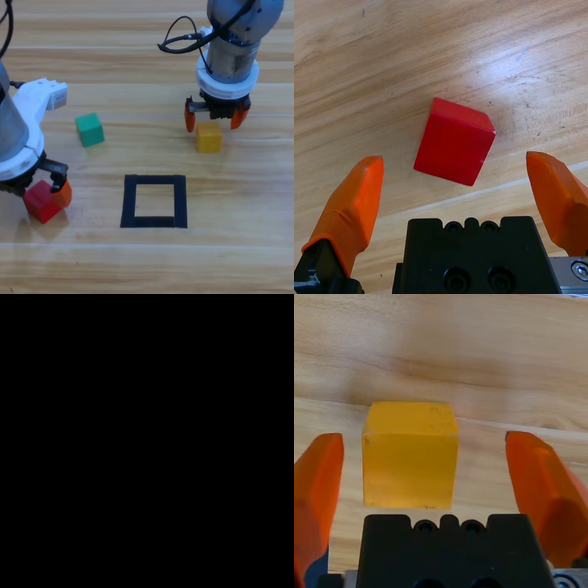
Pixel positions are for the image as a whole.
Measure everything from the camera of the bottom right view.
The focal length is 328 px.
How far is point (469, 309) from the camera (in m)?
0.149
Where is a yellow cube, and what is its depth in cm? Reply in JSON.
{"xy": [410, 455], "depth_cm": 13.2}
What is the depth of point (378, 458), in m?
0.133
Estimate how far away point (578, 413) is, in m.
0.170
